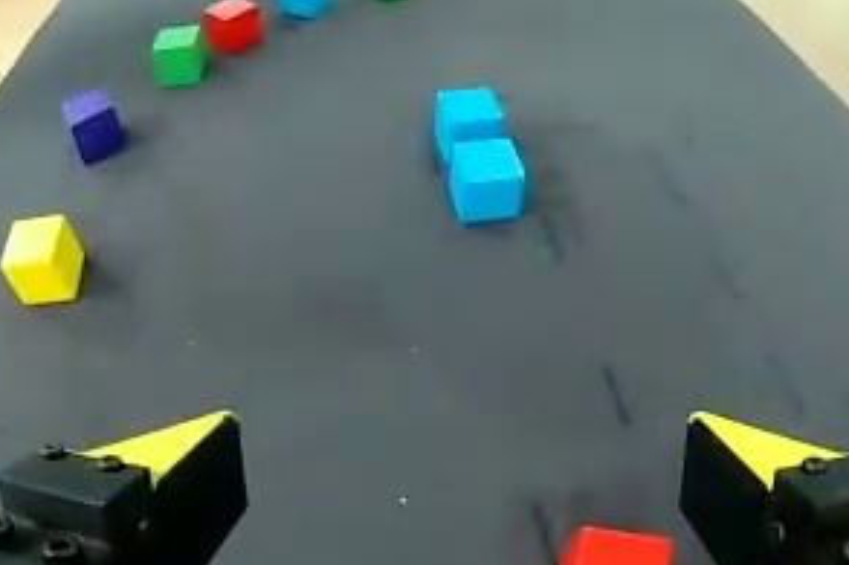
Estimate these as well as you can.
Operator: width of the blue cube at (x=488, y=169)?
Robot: 3.6 centimeters, roughly.
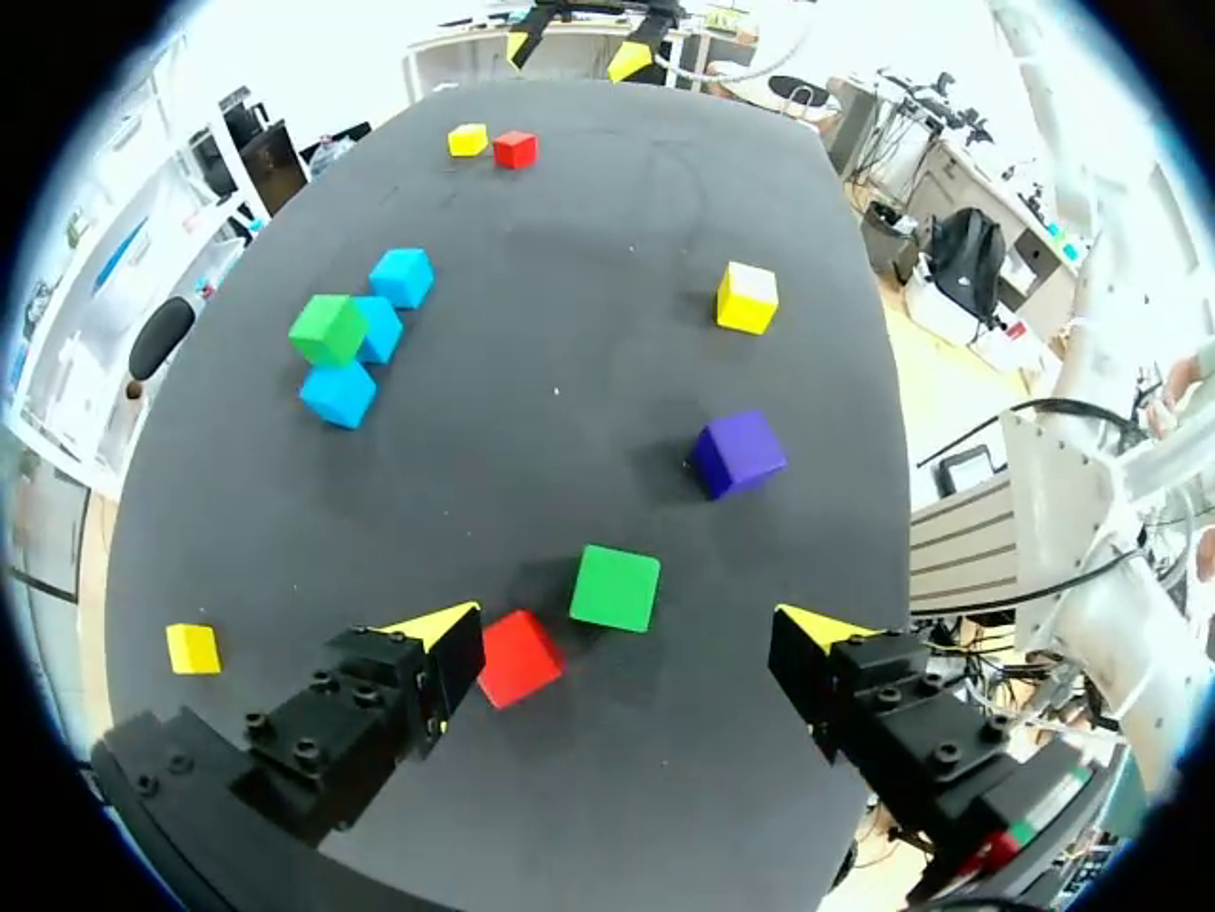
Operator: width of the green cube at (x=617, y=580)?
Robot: 3.0 centimeters, roughly.
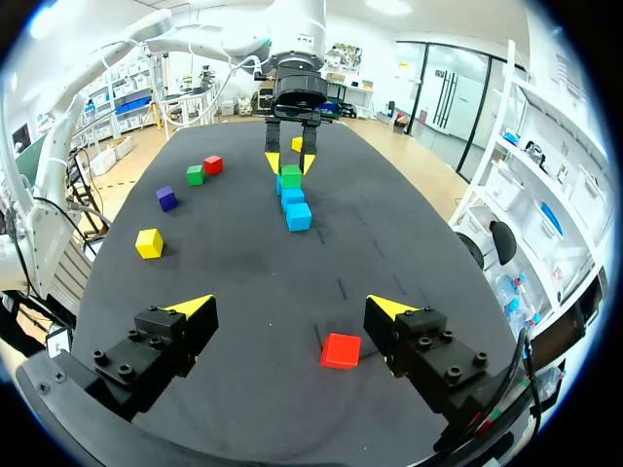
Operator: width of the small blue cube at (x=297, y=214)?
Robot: 3.4 centimeters, roughly.
